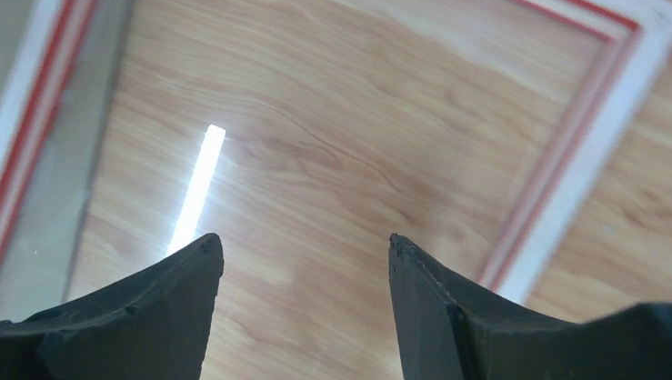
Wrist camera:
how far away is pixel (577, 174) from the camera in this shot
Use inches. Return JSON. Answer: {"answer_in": 8.5}
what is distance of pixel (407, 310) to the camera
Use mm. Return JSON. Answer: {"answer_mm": 112}
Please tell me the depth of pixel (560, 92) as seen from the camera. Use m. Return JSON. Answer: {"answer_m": 0.230}
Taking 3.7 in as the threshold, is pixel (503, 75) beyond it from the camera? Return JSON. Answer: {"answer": true}
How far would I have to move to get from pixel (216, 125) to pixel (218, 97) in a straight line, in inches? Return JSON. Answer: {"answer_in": 0.7}
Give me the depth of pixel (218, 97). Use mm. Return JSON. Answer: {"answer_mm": 255}
